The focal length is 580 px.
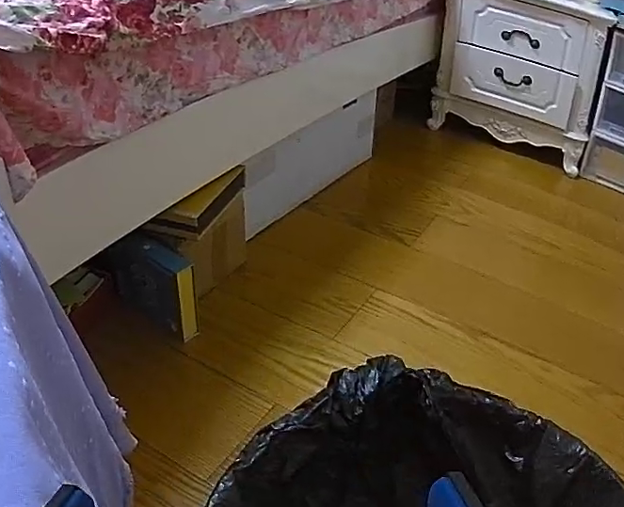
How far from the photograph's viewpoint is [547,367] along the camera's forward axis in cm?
103.8

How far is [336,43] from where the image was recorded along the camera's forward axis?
123.9cm

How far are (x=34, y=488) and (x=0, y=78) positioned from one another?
559 millimetres

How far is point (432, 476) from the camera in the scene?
352 mm

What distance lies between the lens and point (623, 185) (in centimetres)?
169.1

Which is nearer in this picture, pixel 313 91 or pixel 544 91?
pixel 313 91

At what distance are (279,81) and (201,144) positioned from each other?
236 millimetres

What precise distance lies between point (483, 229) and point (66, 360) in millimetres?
1261

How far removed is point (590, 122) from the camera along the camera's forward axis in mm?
1671

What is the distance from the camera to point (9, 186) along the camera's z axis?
59.2 cm

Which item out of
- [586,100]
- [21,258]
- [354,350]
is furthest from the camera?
[586,100]

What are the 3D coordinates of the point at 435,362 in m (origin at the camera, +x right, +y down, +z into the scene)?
(0.228, 0.195, 1.031)

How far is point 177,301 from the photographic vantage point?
978mm

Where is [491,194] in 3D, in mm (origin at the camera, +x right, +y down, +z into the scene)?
(510, -178, 1588)

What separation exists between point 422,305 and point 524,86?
0.94 m

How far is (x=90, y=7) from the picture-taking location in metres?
0.65

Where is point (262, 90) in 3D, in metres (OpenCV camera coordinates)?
(-0.089, -0.311, 1.068)

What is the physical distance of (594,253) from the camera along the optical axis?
4.555 ft

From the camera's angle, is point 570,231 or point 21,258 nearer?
point 21,258

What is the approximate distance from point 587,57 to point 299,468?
1.66 m

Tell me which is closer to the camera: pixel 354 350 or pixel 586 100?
pixel 354 350

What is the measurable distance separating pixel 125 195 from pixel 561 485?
0.73m

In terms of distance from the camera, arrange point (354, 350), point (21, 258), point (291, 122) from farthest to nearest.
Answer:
point (291, 122), point (354, 350), point (21, 258)
